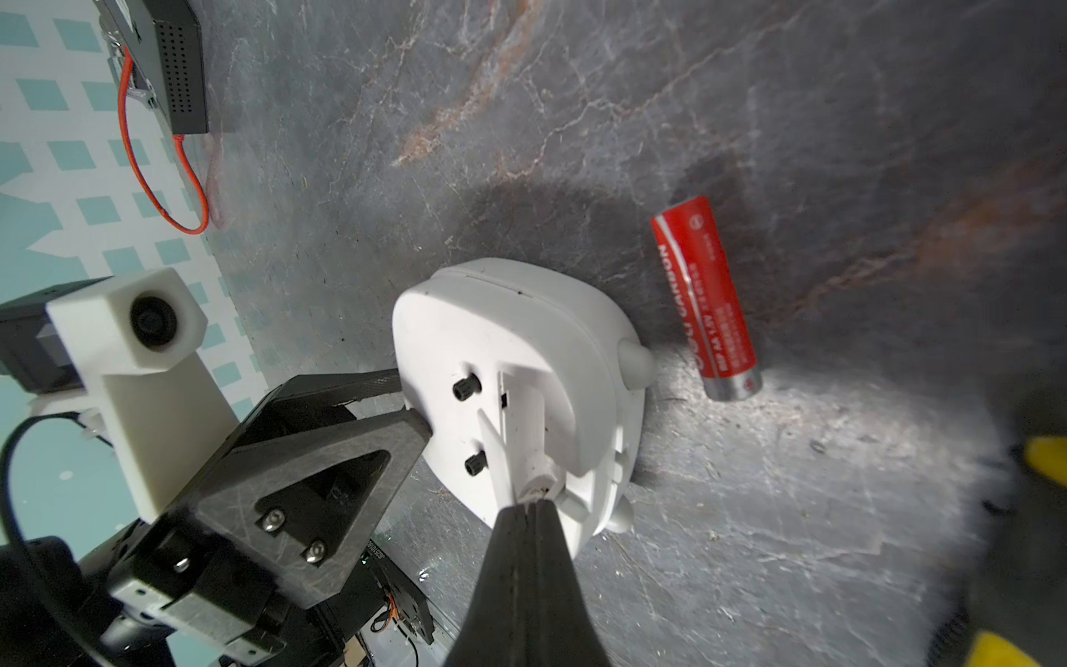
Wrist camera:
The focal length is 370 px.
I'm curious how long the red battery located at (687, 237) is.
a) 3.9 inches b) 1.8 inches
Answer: b
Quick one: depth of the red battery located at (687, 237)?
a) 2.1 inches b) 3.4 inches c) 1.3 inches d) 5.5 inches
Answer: b
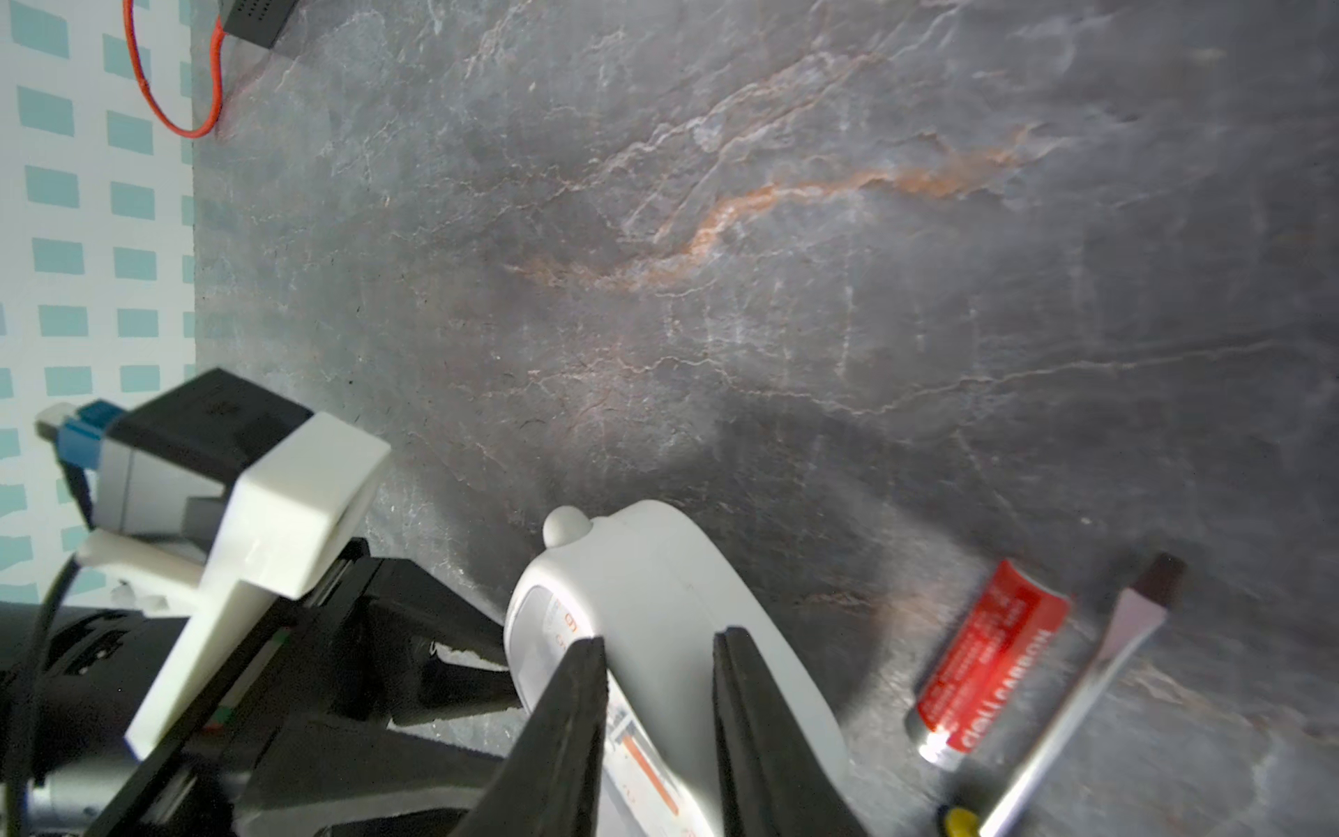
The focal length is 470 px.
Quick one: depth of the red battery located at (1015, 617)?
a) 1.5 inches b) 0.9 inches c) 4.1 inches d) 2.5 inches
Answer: c
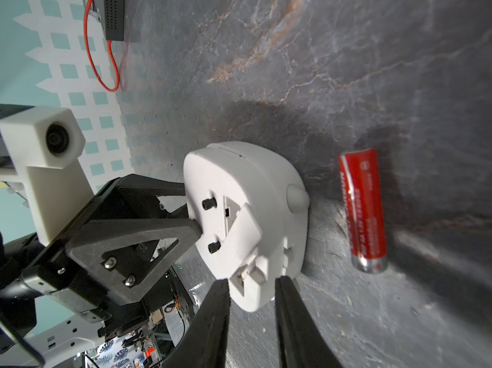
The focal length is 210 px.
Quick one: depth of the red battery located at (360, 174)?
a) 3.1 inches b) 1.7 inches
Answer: a
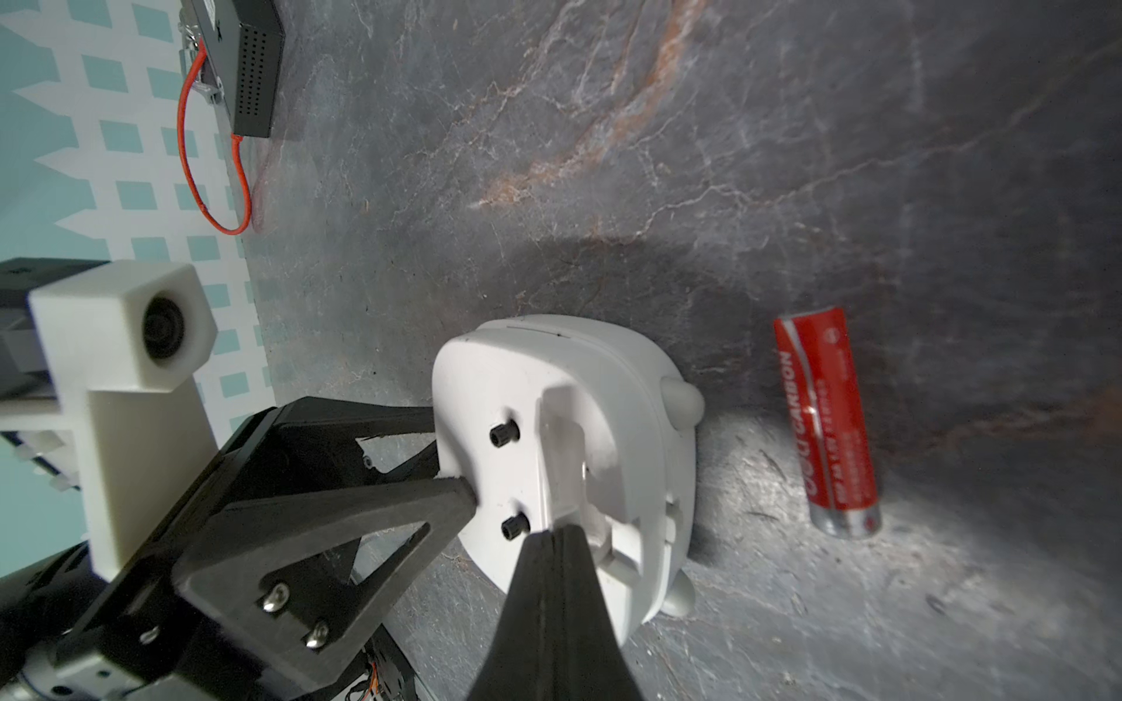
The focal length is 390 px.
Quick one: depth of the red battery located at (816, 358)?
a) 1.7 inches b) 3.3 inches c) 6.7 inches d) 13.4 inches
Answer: b
